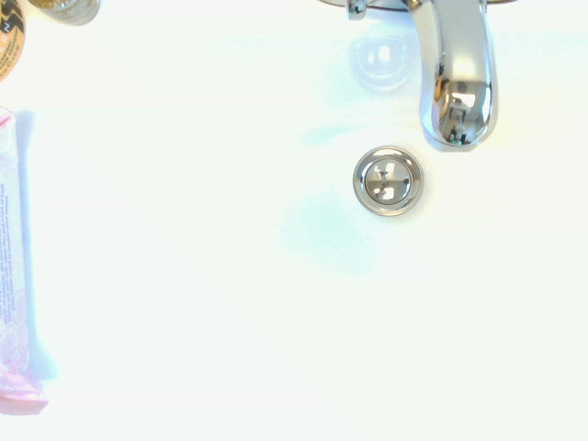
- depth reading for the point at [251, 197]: 49 cm
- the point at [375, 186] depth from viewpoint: 47 cm
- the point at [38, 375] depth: 49 cm
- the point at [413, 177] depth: 47 cm
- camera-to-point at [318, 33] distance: 49 cm
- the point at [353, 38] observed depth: 49 cm
